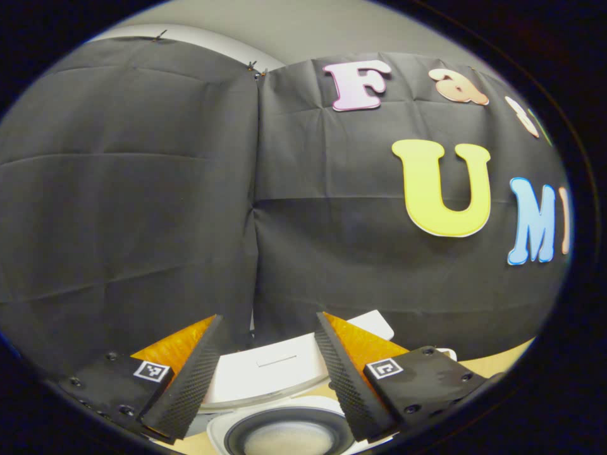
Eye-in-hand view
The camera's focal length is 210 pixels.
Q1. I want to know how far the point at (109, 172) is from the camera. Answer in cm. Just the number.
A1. 32.5

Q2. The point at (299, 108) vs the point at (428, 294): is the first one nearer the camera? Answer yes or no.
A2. no

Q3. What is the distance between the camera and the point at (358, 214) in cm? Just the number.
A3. 61.2

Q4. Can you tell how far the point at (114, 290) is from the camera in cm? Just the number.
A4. 34.4

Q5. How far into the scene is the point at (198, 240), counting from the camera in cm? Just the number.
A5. 59.2

